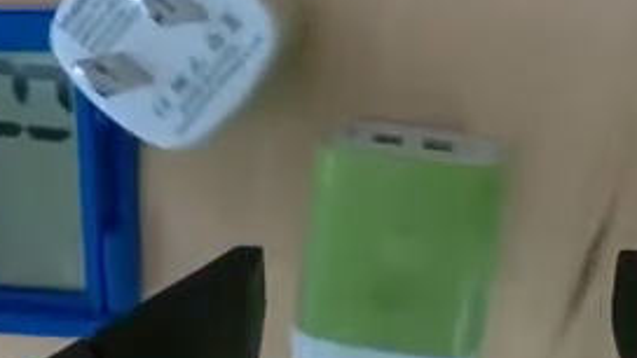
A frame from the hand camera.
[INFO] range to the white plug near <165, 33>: 11.2 centimeters
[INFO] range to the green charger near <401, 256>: 12.4 centimeters
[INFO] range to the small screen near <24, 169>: 14.6 centimeters
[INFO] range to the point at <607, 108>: 14.2 centimeters
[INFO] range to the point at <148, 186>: 15.7 centimeters
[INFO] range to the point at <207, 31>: 11.1 centimeters
